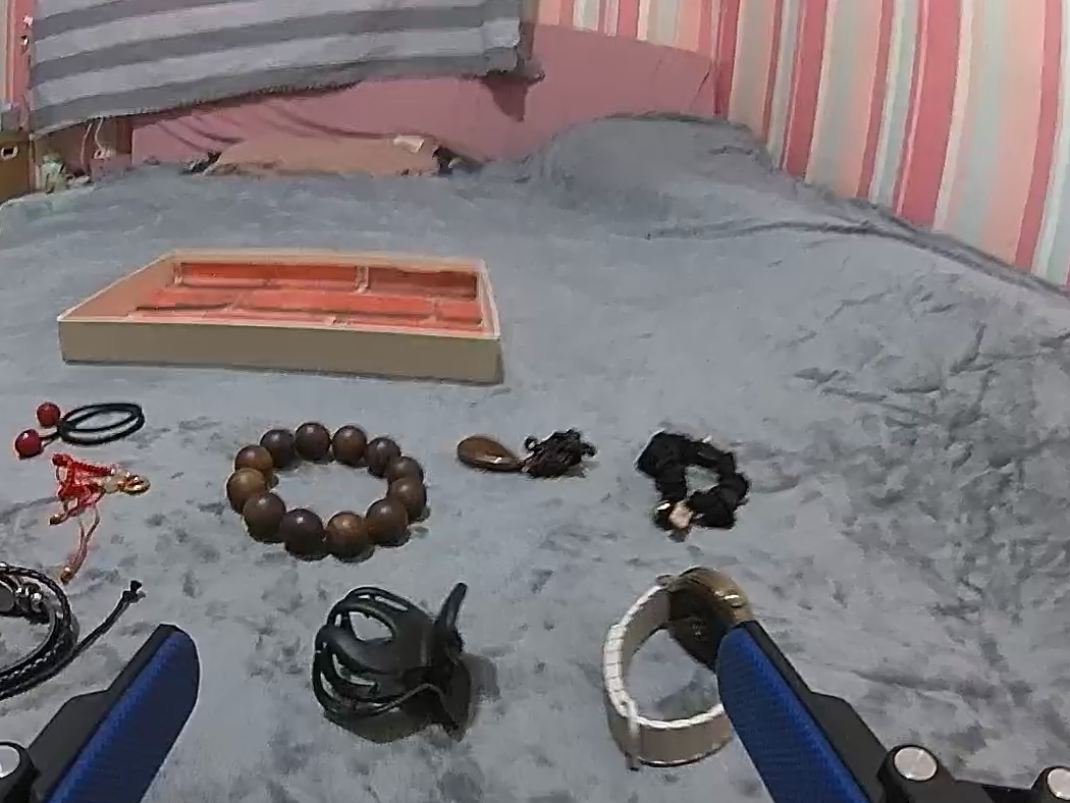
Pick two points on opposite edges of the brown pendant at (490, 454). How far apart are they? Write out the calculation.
Real span ≈ 3.6 cm
Edge pixels: (458, 446), (521, 462)
Span in the image = sqrt((521 - 458)^2 + (462 - 446)^2) = 65 px
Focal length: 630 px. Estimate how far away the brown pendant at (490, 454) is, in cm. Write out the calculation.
Distance from the camera = focal length * real span / span in the image = 630 * 3.6 / 65 = 34.9 cm
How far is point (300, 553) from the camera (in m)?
0.262
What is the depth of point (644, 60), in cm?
178.5
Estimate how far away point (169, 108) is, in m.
1.706
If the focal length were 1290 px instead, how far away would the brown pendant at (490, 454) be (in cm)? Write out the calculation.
Distance from the camera = focal length * real span / span in the image = 1290 * 3.6 / 65 = 71.4 cm
